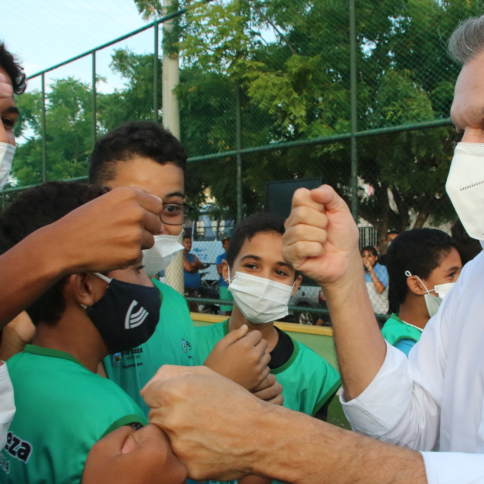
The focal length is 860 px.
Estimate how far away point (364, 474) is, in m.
0.669
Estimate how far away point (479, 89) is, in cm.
85.8
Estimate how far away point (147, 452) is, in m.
0.693
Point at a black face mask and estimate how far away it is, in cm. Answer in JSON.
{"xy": [125, 314], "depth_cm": 96.2}
